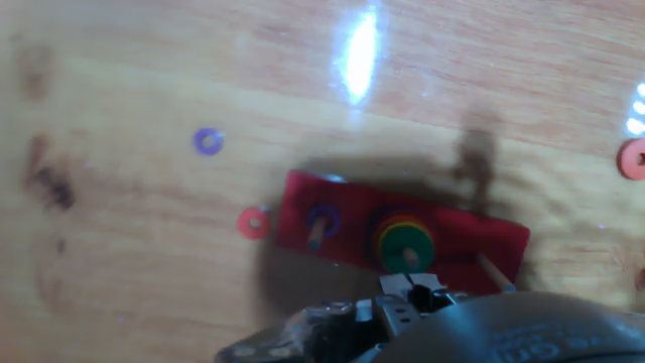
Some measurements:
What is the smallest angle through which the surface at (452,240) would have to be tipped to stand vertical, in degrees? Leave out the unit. 87
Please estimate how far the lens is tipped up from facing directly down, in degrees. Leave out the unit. 8
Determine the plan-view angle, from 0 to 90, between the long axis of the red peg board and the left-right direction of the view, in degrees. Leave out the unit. 12
